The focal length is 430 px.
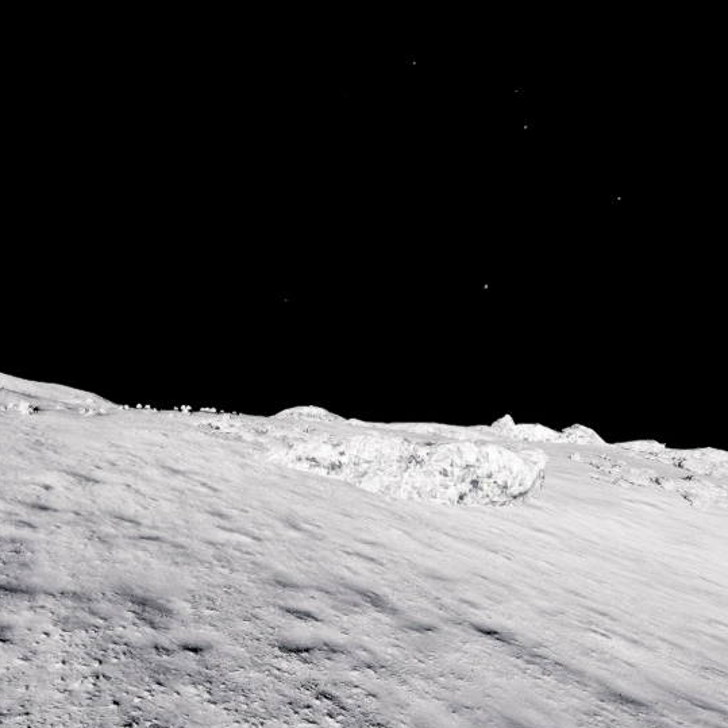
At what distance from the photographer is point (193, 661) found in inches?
191

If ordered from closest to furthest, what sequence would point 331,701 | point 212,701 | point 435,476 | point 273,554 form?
point 212,701 < point 331,701 < point 273,554 < point 435,476

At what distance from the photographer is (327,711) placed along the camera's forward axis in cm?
457

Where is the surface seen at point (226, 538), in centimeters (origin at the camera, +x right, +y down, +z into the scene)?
(-319, 409, 955)

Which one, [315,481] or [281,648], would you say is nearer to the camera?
[281,648]

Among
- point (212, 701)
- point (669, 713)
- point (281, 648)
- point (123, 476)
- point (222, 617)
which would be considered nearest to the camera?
point (212, 701)

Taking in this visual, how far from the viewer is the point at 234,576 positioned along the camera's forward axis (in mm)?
7627

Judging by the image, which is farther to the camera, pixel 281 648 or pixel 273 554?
pixel 273 554

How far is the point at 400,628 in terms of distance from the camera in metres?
7.11

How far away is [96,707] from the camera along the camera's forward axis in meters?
3.75

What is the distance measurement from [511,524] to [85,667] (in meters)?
15.2

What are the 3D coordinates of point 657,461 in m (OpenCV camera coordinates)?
(24.35, 8.47, 37.07)

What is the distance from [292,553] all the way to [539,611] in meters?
5.67

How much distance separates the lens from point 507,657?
7077mm

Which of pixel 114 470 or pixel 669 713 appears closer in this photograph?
pixel 669 713

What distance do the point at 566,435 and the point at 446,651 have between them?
39.5m

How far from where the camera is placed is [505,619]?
8.69 metres

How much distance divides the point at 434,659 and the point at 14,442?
1532 cm

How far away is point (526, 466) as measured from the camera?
60.4 ft

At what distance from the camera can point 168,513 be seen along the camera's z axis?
10.3 metres

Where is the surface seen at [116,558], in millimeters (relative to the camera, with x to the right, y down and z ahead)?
(-4409, 3514, 7237)

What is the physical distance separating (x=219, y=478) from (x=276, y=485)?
202cm

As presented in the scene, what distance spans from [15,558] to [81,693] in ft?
12.4
